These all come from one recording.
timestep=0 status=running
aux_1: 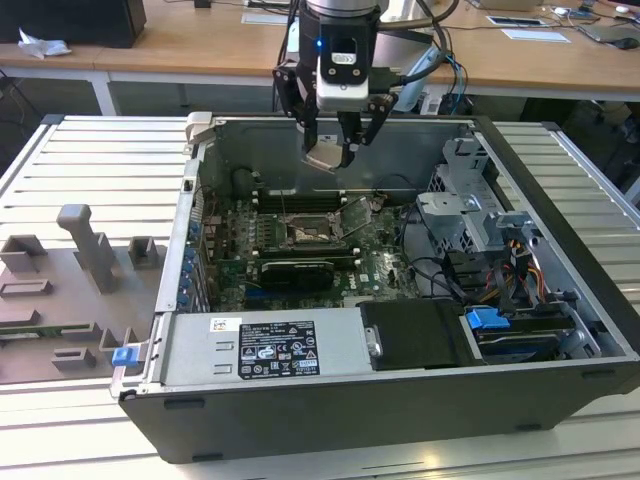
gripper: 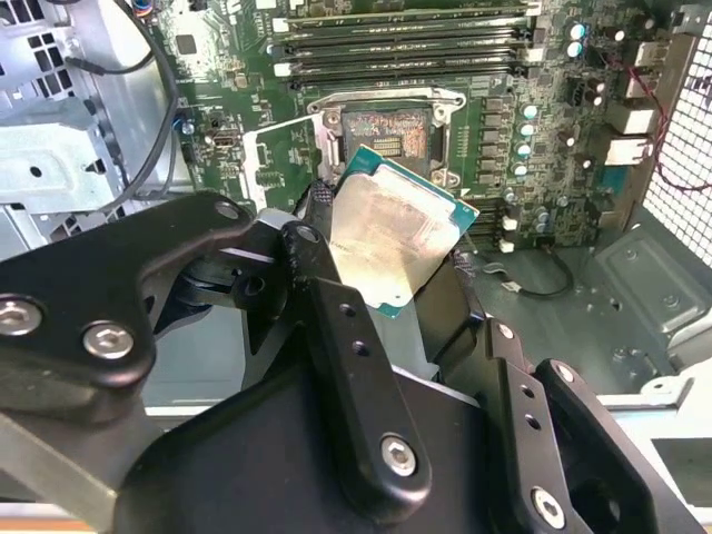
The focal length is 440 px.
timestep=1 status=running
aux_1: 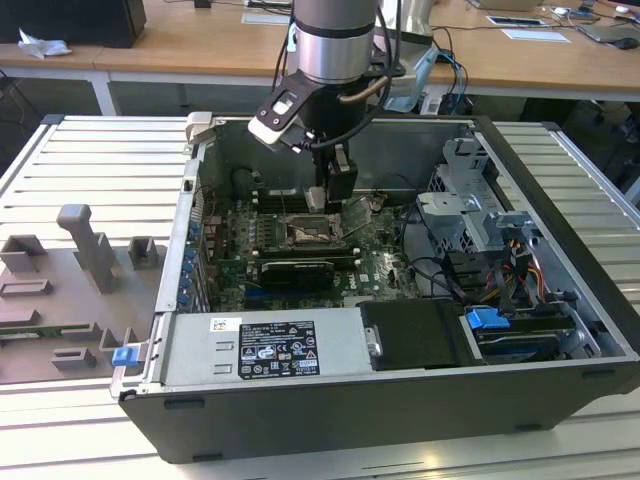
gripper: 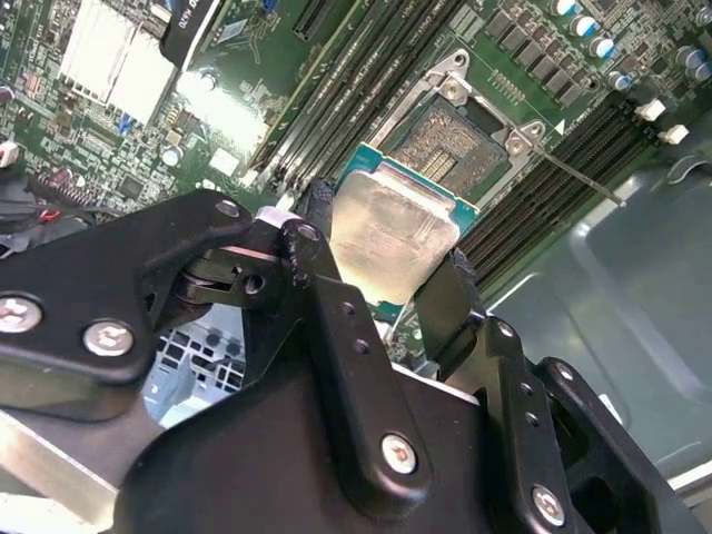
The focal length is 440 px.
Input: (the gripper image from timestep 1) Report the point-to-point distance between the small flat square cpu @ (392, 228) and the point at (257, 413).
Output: 88 millimeters
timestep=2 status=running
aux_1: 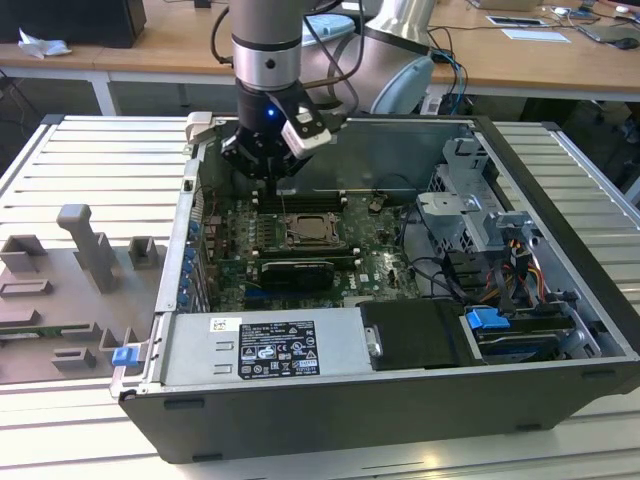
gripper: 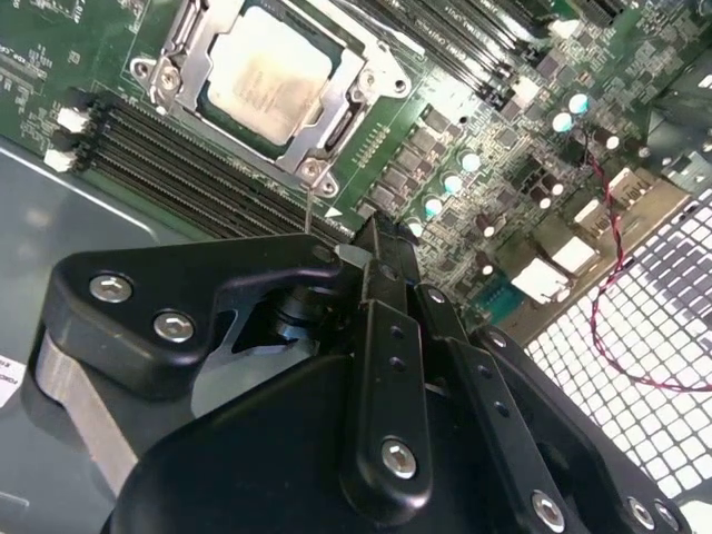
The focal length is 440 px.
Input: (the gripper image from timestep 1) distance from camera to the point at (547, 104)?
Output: 223 millimeters
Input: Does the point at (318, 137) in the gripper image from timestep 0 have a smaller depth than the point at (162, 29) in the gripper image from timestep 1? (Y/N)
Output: N
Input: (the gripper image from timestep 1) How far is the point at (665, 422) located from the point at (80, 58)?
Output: 296 millimeters
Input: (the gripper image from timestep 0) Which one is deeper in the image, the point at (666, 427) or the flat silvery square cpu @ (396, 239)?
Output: the point at (666, 427)
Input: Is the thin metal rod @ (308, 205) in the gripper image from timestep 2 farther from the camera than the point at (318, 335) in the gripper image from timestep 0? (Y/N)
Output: Y
